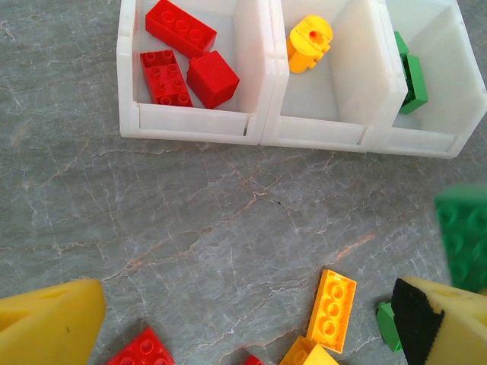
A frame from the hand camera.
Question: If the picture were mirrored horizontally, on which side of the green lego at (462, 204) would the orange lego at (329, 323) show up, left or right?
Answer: right

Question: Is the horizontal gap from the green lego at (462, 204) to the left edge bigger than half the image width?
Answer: yes

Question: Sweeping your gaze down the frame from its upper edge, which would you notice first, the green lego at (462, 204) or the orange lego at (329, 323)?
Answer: the green lego

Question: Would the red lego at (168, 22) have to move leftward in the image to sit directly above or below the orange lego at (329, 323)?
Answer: no

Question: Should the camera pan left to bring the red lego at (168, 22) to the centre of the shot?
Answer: yes

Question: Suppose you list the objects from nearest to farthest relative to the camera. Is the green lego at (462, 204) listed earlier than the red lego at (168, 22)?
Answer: yes

